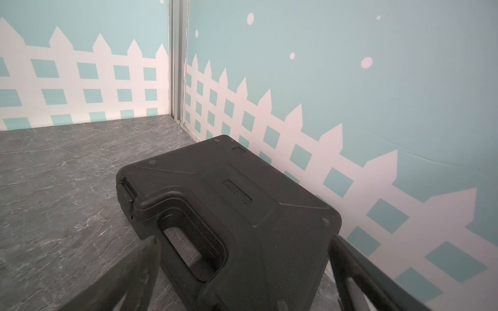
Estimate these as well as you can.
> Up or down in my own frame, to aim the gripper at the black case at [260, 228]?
Down.
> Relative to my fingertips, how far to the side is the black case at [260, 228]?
1.5 cm to the right.
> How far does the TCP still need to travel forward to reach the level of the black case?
6.6 cm.
